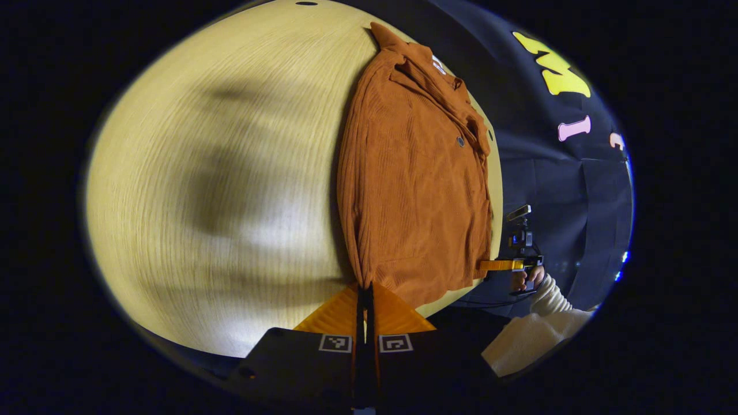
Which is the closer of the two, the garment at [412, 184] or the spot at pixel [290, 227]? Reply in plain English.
Of the garment at [412, 184] and the spot at pixel [290, 227], the one in front from the camera's view is the spot at pixel [290, 227].
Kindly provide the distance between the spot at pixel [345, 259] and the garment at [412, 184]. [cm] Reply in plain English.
As the crow flies, the spot at pixel [345, 259] to the garment at [412, 184] is 10.1 cm.
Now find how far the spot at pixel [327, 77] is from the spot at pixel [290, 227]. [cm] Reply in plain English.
The distance of the spot at pixel [290, 227] from the spot at pixel [327, 77] is about 14.7 cm.
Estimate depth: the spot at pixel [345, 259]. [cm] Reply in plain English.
The spot at pixel [345, 259] sits 13.2 cm from the camera.
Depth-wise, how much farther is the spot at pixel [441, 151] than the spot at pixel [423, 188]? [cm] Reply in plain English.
The spot at pixel [441, 151] is more remote from the camera than the spot at pixel [423, 188] by 2.9 cm.
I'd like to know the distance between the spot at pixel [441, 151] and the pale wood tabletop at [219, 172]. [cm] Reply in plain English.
The distance from the spot at pixel [441, 151] to the pale wood tabletop at [219, 172] is 23.3 cm.
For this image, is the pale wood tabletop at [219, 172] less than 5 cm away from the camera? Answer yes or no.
no
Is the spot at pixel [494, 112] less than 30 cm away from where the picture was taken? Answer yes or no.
no
